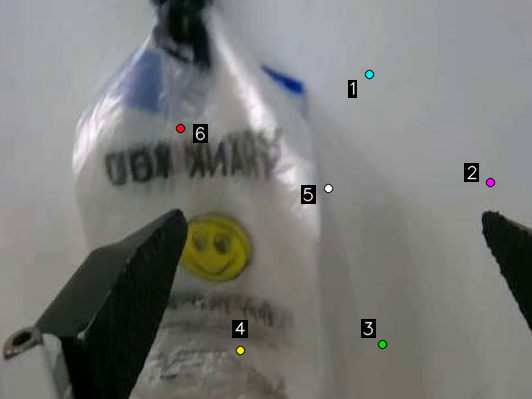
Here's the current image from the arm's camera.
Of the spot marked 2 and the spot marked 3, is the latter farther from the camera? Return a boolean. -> True
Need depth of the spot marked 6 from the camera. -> About 42.3 cm from the camera.
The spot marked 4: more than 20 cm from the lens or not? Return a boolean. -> True
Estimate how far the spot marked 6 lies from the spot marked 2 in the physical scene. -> It's about 37.0 cm.
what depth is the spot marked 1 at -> Roughly 40.0 cm from the viewpoint.
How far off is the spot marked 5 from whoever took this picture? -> Close to 43.7 cm.
